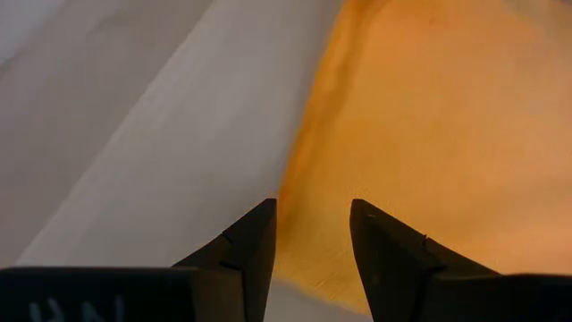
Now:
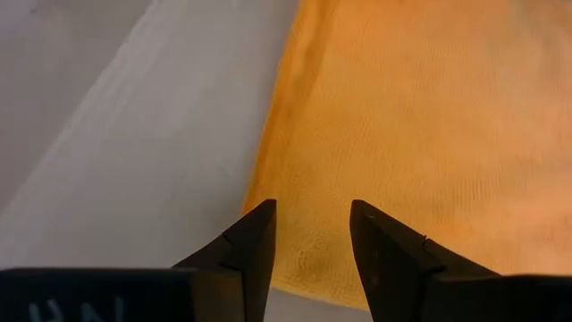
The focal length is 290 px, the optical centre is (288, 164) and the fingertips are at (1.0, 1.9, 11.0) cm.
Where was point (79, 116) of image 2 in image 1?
[128, 119]
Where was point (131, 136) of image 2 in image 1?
[175, 139]
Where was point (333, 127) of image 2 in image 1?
[361, 138]
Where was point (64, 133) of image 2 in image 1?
[115, 135]
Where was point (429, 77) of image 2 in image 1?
[456, 94]
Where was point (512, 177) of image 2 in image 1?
[536, 194]
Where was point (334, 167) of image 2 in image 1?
[359, 175]
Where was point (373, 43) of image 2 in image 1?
[403, 61]
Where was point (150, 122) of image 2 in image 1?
[193, 126]
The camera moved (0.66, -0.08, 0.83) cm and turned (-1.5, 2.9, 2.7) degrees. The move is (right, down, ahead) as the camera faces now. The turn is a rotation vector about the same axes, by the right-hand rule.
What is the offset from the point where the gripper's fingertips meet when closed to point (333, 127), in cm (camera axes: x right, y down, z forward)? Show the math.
Match in image 1: (361, 138)
Lens distortion: small
Without the rotation = (361, 138) rotated by (1.5, -2.9, -2.7) degrees = (344, 128)
Disparity in x = 344 - 333 = 11 px
Pixels from centre = 344 - 288 = 56 px
Depth = (focal length * move right - pixels from centre * move ahead) / disparity = (290 * 0.66 - 56 * 0.83) / 11 = (191.4 - 46.48) / 11 = 144.92 / 11 = 13.2 cm
Right of the camera = (x - centre x) * depth / focal length = (333 - 288) * 13.2 / 290 = 2.0 cm
Down from the camera = (y - centre y) * depth / focal length = (127 - 164) * 13.2 / 290 = -1.7 cm
From the fingertips = (right, down, depth) - fingertips = (2.0, -1.7, 13.2) - (1.0, 1.9, 11.0) = (1.0, -3.6, 2.2) cm
If I closed now, would that point be between the fingertips? no
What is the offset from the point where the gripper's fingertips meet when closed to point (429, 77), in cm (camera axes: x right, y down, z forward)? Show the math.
Match in image 1: (456, 94)
Lens distortion: small
Without the rotation = (456, 94) rotated by (1.5, -2.9, -2.7) degrees = (434, 81)
Disparity in x = 434 - 429 = 5 px, too small to triangulate
Depth by eye ≈ 15.0 cm
Right of the camera = (x - centre x) * depth / focal length = (429 - 288) * 15.0 / 290 = 7.3 cm
Down from the camera = (y - centre y) * depth / focal length = (77 - 164) * 15.0 / 290 = -4.5 cm
From the fingertips = (right, down, depth) - fingertips = (7.3, -4.5, 15.0) - (1.0, 1.9, 11.0) = (6.3, -6.4, 4.0) cm
If I closed now, would that point be between the fingertips? no
